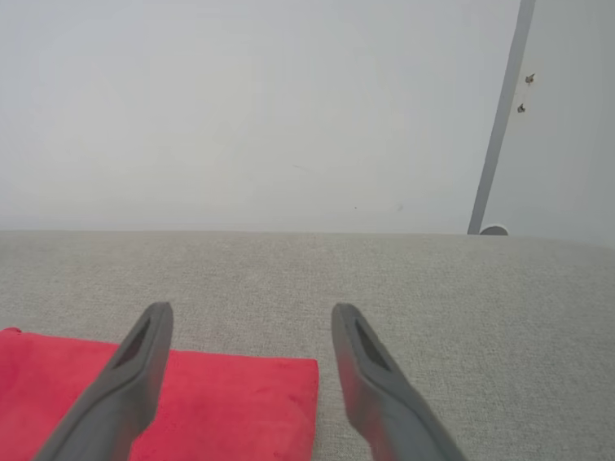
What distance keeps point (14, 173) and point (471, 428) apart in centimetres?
73.0

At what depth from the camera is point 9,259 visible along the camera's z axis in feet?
1.25

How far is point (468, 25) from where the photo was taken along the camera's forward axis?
1.677 feet

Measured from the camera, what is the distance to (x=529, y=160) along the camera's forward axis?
0.64 m

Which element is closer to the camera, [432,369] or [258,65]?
[432,369]

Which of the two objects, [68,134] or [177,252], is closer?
[177,252]

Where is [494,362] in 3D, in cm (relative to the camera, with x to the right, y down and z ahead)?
(11.8, 8.5, 26.6)

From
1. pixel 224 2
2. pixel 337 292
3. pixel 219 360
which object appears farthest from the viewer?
pixel 224 2

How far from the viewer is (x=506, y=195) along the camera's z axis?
2.177 feet

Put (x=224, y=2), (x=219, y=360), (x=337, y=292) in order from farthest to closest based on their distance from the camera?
(x=224, y=2), (x=337, y=292), (x=219, y=360)

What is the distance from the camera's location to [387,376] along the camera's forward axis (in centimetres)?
8.4

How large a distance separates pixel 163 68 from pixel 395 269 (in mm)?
409

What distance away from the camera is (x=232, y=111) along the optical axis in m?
0.56

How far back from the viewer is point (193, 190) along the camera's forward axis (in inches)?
24.29

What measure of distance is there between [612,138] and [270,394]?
0.65 m

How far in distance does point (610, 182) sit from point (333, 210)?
15.82 inches

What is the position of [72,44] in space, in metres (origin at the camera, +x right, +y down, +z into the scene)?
(-0.319, -0.255, 0.529)

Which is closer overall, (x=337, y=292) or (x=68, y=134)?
(x=337, y=292)

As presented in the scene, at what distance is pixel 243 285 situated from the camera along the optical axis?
333 mm

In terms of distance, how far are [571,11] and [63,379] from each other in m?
0.66

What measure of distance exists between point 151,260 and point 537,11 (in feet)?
1.79

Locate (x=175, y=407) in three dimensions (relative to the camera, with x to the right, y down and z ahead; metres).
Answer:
(-0.060, 0.081, 0.171)

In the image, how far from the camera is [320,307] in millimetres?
308
